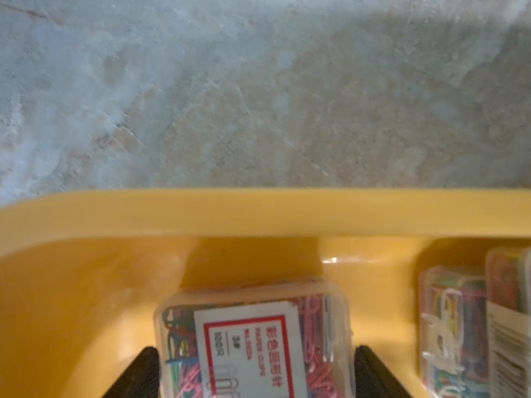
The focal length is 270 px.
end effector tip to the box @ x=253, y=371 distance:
0.2 in
